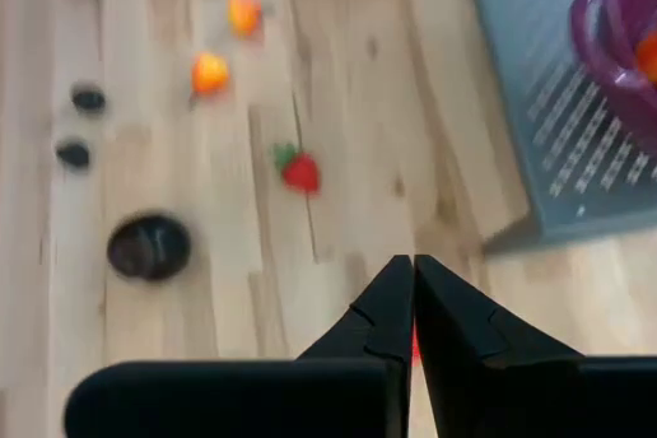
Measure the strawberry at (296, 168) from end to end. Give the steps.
Real span ≈ 3.6 cm
Edges: (296, 148), (296, 190)
Span in pixels = 190 − 148 = 42 px
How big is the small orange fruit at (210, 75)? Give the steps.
Real span ≈ 3.4 cm
Edges: (210, 54), (210, 92)
Span in pixels = 92 − 54 = 38 px
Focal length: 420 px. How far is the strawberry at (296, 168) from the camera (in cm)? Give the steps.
Depth = focal length × real span ÷ span in pixels = 420 × 3.6 ÷ 42 = 36.0 cm
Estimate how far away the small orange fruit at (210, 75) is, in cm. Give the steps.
Depth = focal length × real span ÷ span in pixels = 420 × 3.4 ÷ 38 = 37.6 cm
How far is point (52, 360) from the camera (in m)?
0.33
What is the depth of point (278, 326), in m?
0.34
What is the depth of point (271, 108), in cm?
38.8
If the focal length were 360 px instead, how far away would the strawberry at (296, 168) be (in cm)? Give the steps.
Depth = focal length × real span ÷ span in pixels = 360 × 3.6 ÷ 42 = 30.9 cm
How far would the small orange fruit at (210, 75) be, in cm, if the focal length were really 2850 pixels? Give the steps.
Depth = focal length × real span ÷ span in pixels = 2850 × 3.4 ÷ 38 = 255.0 cm
